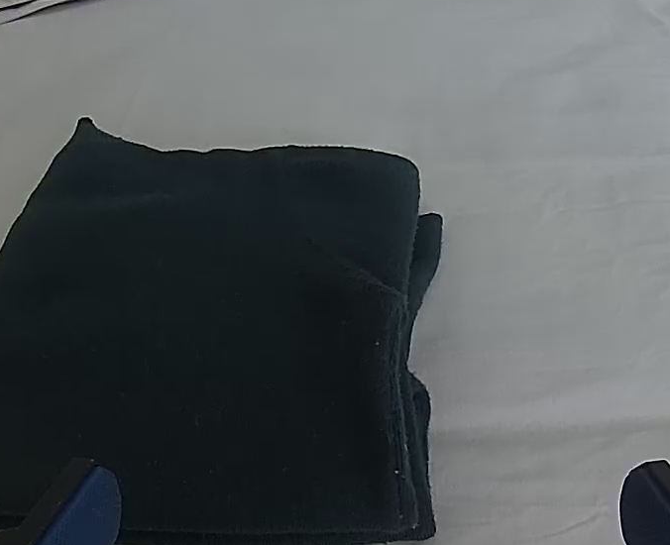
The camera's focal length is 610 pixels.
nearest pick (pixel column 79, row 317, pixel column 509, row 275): Pixel column 79, row 317
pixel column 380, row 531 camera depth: 9.4 inches
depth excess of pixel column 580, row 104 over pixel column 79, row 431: 10.9 inches
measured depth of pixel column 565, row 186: 17.4 inches
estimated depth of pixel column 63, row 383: 10.9 inches
